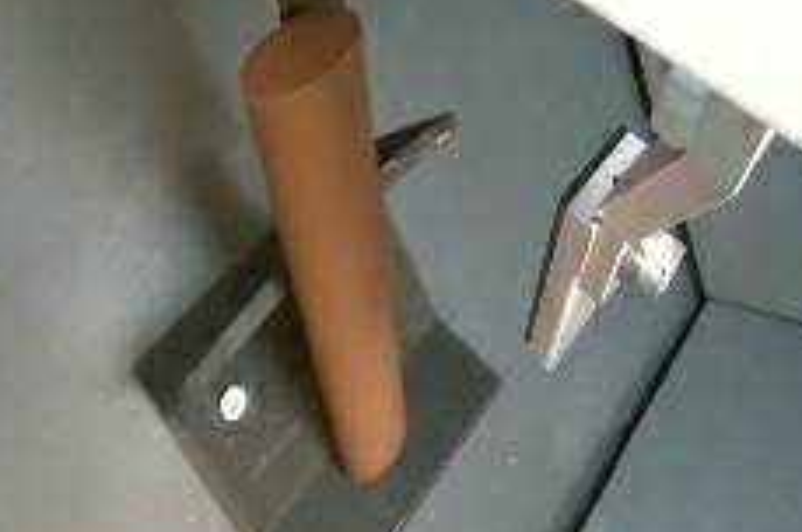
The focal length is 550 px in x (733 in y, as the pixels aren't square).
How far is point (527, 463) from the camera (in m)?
0.324
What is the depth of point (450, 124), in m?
0.193
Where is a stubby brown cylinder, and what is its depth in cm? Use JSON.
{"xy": [306, 85], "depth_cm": 12.4}
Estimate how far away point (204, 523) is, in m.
0.224
